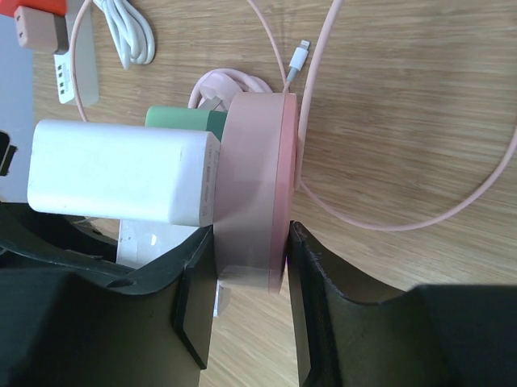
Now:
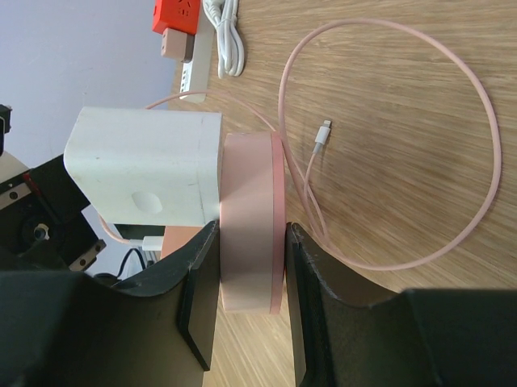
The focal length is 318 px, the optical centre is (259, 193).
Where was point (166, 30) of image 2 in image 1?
[20, 9]
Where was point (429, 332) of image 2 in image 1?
on the gripper
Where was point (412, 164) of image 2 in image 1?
[443, 134]
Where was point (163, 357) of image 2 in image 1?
on the gripper
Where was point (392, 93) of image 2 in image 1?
[396, 57]
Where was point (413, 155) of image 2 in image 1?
[441, 123]
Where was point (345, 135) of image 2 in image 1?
[339, 114]
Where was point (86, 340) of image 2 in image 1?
on the gripper
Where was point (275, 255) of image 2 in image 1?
moved
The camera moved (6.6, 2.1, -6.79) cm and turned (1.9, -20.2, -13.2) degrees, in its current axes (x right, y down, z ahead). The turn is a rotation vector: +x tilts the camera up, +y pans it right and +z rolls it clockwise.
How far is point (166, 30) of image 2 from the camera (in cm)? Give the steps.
Match in image 1: (20, 9)
Lens distortion: small
Corrected for the turn = (20, 9) rotated by (-1.9, 20.2, 13.2) degrees = (202, 19)
Parallax in x = 202 − 166 = 36 px
Pixels from centre = 202 − 259 = -57 px
Depth = (focal length × move right − pixels from centre × move ahead) / parallax = (318 × 6.6 − (-57) × (-6.79)) / 36 = (2098.8 − 387.03) / 36 = 1711.77 / 36 = 47.5 cm
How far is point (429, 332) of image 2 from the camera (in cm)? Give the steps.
Match in image 1: it moves with the camera, so can't triangulate
Depth ≈ 3.5 cm
